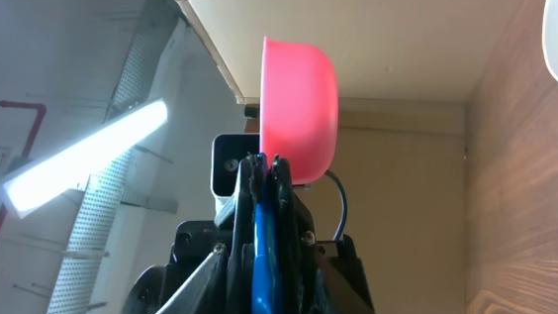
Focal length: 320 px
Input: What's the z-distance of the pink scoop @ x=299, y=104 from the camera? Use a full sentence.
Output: The distance from the camera to the pink scoop @ x=299, y=104 is 13 cm.
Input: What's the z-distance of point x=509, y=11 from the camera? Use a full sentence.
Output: The distance from the camera to point x=509, y=11 is 67 cm.
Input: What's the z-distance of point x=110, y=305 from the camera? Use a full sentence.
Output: The distance from the camera to point x=110, y=305 is 232 cm.
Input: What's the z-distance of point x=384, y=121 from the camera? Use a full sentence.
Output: The distance from the camera to point x=384, y=121 is 107 cm.
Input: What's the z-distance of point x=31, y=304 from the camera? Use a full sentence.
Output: The distance from the camera to point x=31, y=304 is 190 cm.
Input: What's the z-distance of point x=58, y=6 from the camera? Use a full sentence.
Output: The distance from the camera to point x=58, y=6 is 217 cm.
